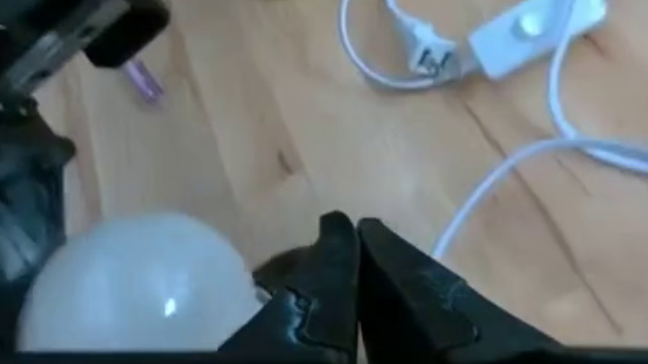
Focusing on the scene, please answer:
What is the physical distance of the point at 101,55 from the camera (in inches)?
6.97

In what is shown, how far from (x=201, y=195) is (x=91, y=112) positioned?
0.12m

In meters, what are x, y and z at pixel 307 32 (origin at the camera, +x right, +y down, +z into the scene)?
(-0.010, -0.093, 0.324)

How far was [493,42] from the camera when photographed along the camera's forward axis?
10.12 inches

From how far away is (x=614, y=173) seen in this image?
0.766ft

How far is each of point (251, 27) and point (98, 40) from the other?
18.3cm

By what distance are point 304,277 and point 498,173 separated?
0.19 metres

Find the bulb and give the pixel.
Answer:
[140, 282]

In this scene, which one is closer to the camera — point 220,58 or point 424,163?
point 424,163

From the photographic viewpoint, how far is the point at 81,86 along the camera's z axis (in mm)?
385

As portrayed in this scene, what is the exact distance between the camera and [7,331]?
0.15 metres

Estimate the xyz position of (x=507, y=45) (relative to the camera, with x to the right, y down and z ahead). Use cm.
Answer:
(8.7, -6.5, 25.3)

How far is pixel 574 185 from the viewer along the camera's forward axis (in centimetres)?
23.8

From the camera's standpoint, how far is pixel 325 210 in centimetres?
27.7

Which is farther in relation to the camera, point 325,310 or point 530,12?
point 530,12

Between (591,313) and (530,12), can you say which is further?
(530,12)

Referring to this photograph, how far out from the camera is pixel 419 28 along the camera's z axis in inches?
10.89

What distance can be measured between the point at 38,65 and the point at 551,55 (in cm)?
22.6
